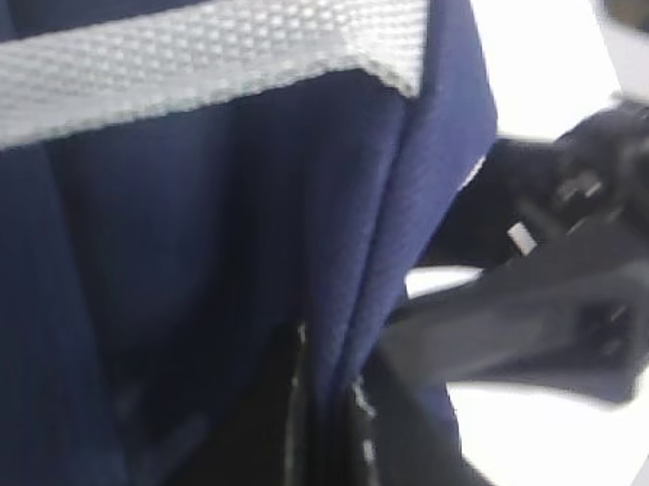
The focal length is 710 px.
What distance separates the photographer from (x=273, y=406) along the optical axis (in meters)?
0.090

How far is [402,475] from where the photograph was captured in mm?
77

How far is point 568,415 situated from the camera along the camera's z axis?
58.2cm

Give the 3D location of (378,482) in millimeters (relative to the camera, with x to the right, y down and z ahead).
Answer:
(5, 24, 75)

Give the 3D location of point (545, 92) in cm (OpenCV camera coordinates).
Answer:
(21.9, -15.0, 70.6)

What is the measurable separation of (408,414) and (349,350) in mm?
18

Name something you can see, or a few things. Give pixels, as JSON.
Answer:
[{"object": "grey webbing handle", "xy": [135, 61]}]

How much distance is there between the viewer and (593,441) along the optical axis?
60.1cm

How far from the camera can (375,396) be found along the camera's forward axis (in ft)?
0.307

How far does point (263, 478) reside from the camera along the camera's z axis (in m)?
0.076

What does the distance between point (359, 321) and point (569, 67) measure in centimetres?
74.5

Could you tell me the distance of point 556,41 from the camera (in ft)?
2.500

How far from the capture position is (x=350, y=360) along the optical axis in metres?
0.100
